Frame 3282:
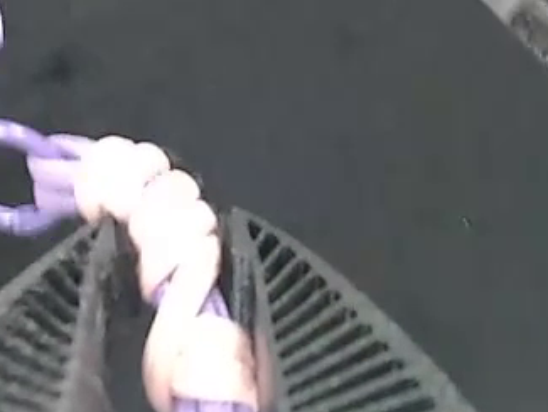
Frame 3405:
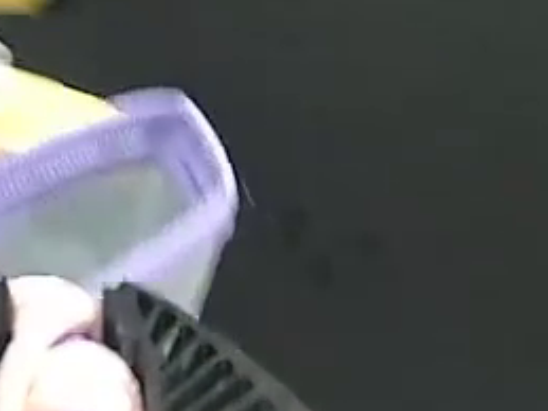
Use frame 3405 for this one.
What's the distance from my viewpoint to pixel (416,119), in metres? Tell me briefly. Pixel (416,119) is at a depth of 0.390 metres.
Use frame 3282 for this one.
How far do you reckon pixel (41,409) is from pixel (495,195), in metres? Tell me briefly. The distance of pixel (41,409) from pixel (495,195) is about 0.285 metres.
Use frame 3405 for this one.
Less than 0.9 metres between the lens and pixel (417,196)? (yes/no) yes
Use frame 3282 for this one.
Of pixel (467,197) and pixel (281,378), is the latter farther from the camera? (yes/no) no
